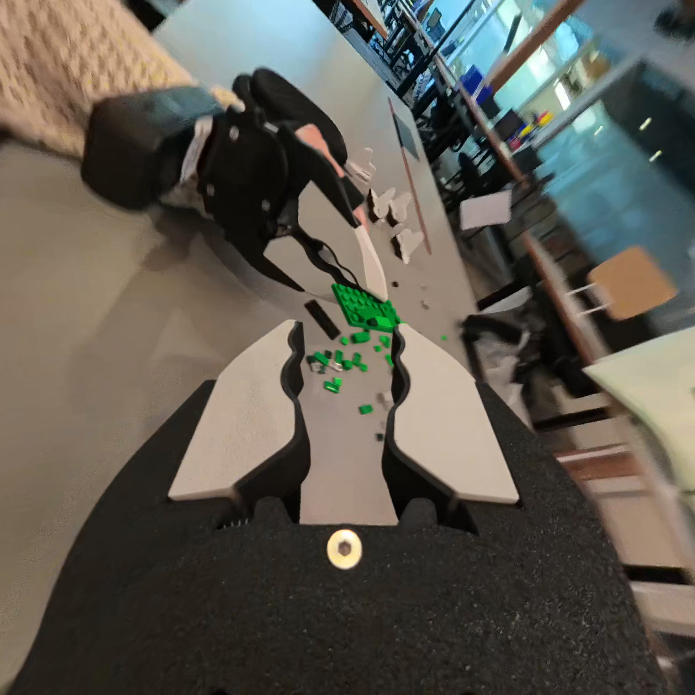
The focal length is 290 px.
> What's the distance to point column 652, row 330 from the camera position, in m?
2.083 m.
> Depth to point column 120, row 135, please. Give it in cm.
11.4 cm.
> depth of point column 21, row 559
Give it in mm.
128 mm.
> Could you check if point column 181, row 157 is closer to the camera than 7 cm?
No.
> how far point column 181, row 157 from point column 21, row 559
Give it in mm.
201 mm.
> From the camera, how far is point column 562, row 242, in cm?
409.4 cm.
